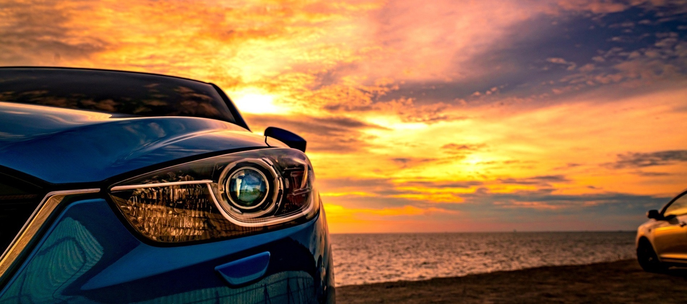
depth reading for the car side mirror located at x=286, y=137: 2.64 m.
